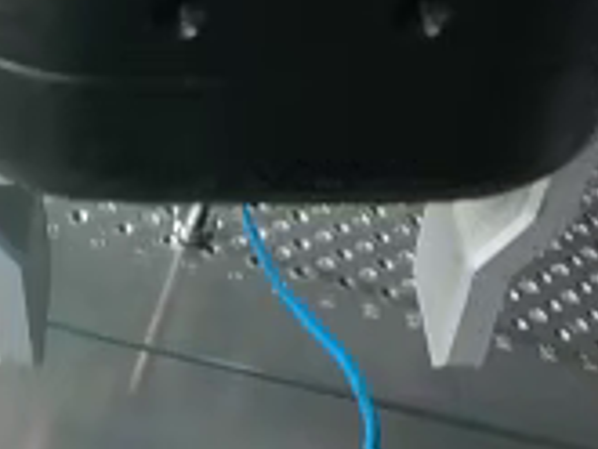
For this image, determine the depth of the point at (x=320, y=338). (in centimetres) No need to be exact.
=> Around 45 centimetres.
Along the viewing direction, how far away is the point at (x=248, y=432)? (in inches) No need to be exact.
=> Around 16 inches.
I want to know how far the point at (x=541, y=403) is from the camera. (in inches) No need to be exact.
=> Around 18 inches.
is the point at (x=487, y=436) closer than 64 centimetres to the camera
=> Yes.
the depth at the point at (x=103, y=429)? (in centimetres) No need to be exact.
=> Around 37 centimetres.
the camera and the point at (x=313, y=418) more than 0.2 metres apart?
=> Yes.
